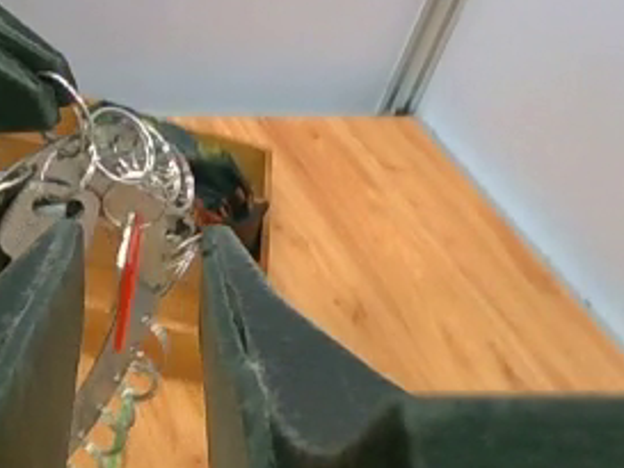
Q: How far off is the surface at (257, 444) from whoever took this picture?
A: about 6.6 centimeters
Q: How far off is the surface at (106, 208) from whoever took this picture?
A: about 20.8 centimeters
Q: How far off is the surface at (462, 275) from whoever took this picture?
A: about 87.1 centimeters
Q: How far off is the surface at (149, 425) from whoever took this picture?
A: about 61.5 centimeters
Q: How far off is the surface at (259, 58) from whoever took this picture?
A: about 99.3 centimeters
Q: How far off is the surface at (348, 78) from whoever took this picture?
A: about 107.5 centimeters
